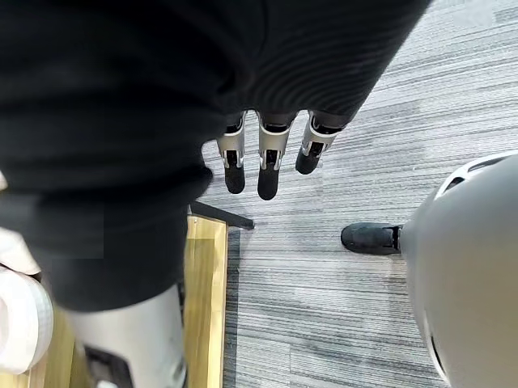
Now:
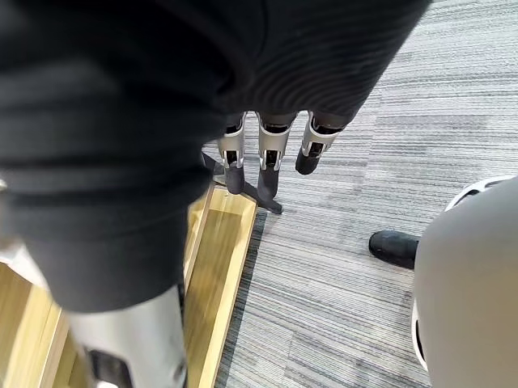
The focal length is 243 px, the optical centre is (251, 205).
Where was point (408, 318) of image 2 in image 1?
[393, 304]
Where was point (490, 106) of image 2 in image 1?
[419, 91]
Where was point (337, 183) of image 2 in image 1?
[300, 188]
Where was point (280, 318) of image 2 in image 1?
[274, 334]
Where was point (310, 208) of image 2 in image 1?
[279, 216]
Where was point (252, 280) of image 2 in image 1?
[239, 301]
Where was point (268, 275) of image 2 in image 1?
[253, 292]
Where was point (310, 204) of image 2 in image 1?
[279, 213]
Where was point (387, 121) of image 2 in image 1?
hidden
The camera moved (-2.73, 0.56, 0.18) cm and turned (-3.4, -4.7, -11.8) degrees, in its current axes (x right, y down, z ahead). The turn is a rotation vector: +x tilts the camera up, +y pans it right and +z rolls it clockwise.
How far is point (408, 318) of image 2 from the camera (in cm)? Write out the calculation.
In image 1: (393, 304)
Lens distortion: small
With the camera's turn undone = (393, 304) rotated by (3.4, 4.7, 11.8) degrees = (394, 321)
Parallax in x = 394 - 408 = -14 px
Pixels from centre = 394 - 251 = 143 px
Depth = (focal length * move right - pixels from centre * move ahead) / parallax = (243 * (-2.73) - 143 * 0.18) / (-14) = (-663.39 - 25.74) / (-14) = -689.13 / (-14) = 49.2 cm
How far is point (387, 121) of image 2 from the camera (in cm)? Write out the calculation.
In image 1: hidden, so can't triangulate
Depth by eye: about 56.7 cm
